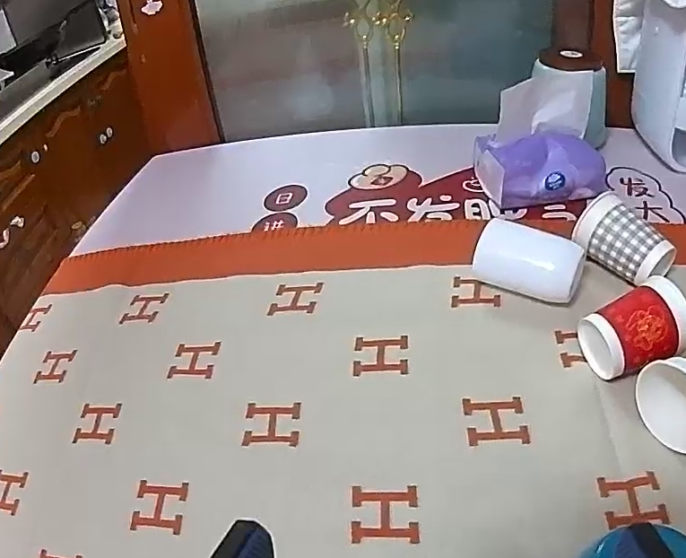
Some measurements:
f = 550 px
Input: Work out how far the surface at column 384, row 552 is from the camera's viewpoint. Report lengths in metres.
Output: 0.35m.
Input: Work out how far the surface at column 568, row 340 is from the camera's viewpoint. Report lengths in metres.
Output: 0.48m.
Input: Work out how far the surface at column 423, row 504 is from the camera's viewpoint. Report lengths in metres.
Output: 0.38m.
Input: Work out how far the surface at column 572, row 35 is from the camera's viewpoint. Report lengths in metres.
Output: 0.82m.
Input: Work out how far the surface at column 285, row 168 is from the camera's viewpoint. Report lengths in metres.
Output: 0.84m.
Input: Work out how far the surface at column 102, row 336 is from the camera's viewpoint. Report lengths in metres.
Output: 0.59m.
